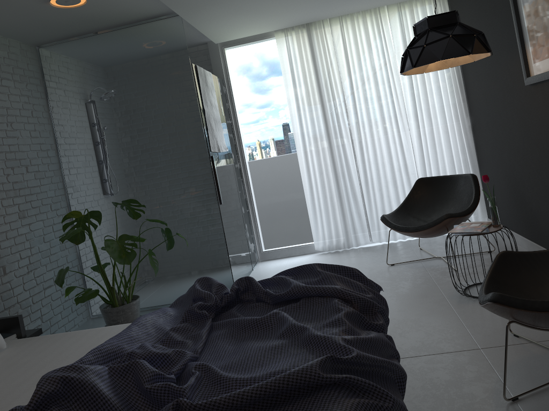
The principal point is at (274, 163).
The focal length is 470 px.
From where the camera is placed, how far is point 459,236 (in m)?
4.82

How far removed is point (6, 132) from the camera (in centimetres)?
372

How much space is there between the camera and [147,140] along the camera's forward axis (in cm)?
423

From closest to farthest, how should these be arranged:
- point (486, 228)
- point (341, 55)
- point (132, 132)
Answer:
point (486, 228), point (132, 132), point (341, 55)

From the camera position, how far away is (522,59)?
10.8 feet

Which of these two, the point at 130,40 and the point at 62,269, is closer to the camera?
the point at 62,269

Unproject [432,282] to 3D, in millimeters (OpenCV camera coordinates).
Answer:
(1208, 909, 3612)

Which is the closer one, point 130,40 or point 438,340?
point 438,340

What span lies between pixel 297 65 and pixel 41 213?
2.91 meters

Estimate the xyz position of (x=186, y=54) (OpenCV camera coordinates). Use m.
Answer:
(-0.77, -0.96, 4.15)

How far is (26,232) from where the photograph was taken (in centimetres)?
374

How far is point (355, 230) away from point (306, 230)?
1.83 ft

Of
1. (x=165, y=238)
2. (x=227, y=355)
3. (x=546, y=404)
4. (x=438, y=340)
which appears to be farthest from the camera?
(x=165, y=238)

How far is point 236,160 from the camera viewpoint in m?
5.20

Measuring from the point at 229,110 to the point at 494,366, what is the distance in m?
3.75

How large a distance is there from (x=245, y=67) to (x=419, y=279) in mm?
2965

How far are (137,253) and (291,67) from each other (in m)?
2.47

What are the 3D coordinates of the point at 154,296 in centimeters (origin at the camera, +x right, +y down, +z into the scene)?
(-109, 121, 430)

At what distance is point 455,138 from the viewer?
16.3 ft

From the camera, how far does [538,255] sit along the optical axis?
246 centimetres

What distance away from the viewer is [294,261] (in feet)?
16.6

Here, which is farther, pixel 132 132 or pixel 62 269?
pixel 132 132

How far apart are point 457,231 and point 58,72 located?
3.62 meters
